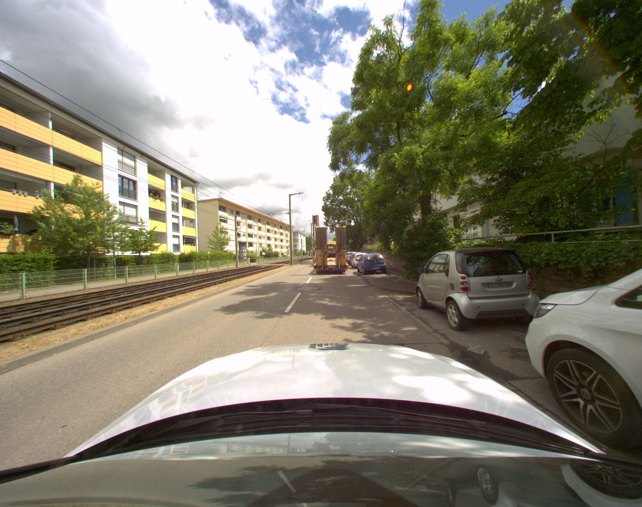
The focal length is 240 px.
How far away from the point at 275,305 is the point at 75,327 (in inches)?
181

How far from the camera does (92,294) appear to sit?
447 inches

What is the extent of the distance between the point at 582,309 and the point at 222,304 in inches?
304

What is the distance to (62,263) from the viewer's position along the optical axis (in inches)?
676

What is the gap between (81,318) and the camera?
6.56 m

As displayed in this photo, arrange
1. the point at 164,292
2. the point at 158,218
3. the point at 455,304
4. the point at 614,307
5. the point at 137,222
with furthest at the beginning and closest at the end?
the point at 158,218 → the point at 137,222 → the point at 164,292 → the point at 455,304 → the point at 614,307

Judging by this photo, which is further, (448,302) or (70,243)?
(70,243)

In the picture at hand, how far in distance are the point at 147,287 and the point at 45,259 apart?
858cm

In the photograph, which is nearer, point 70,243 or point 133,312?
point 133,312

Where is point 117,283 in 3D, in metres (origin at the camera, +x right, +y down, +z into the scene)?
(-13.58, 2.04, 15.65)

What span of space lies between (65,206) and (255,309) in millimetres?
19385

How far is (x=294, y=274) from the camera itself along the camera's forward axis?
17928mm

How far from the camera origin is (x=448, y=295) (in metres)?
4.80

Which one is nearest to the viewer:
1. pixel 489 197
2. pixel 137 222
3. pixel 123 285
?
pixel 489 197

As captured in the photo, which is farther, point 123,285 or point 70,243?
point 70,243

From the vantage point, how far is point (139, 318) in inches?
217

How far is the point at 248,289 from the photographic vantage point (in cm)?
1059

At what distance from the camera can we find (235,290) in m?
10.2

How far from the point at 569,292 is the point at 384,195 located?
908cm

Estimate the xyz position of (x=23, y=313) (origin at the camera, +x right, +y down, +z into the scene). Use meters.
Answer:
(-9.65, 1.92, 7.67)

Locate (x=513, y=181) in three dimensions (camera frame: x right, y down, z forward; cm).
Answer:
(549, -203, 701)

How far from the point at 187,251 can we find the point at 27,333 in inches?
1325

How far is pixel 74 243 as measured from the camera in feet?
56.1
